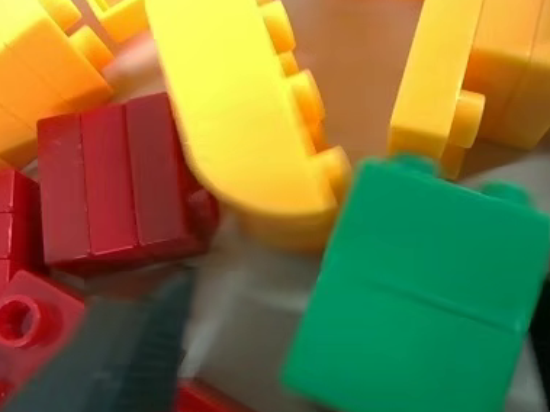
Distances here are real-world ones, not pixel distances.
Q: How far would I have to move to get from point 363,361 to point 306,183 in a straight line? Tell me briefly.
A: 3.1 centimetres
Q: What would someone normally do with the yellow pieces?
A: Snap them together to build things
Q: Who's closer to the camera, point 312,379 or point 3,228? Tell me briefly.
A: It's point 312,379.
Q: Not the pixel distance, the real one: how far is point 3,228 from the green block at 421,301? Tell me briefly.
A: Just about 8.0 centimetres.
Q: closest to cam between point 234,277 and the green block at 421,301? Tell me briefly.
A: The green block at 421,301 is in front.
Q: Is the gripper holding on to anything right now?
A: It doesn't clearly appear to be holding anything, though a blurry dark shape that may be one of its fingers is at the lower left.
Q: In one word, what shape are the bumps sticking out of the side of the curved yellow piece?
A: Round
